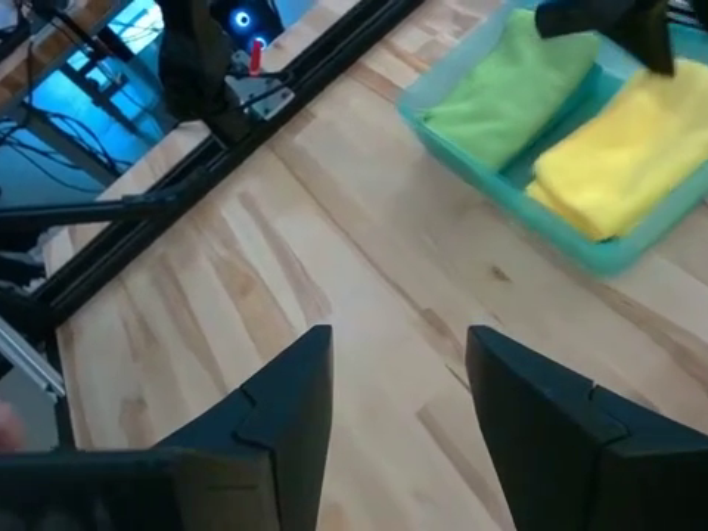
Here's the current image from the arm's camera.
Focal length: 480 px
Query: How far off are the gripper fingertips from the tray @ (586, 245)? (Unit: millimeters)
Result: 282
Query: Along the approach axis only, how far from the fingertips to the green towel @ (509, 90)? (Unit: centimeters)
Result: 36.2
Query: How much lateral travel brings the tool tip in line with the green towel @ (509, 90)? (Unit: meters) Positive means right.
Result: +0.117
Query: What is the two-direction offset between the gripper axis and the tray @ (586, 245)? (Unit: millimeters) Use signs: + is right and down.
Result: (+148, +53)
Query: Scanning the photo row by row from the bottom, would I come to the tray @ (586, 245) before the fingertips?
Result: no
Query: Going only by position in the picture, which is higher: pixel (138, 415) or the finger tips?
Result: the finger tips
